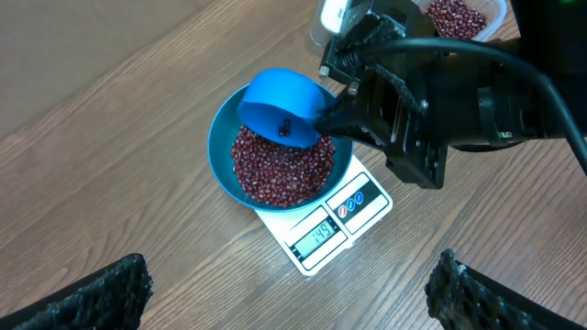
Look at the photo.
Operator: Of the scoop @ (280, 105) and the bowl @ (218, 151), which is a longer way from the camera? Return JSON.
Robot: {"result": "bowl"}
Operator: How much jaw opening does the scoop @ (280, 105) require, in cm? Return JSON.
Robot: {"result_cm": 6.9}
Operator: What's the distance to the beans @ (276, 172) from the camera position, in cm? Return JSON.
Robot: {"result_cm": 37.9}
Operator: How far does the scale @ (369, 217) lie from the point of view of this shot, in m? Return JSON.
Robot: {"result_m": 0.391}
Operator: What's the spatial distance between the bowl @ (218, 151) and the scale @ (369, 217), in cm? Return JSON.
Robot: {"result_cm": 21.0}
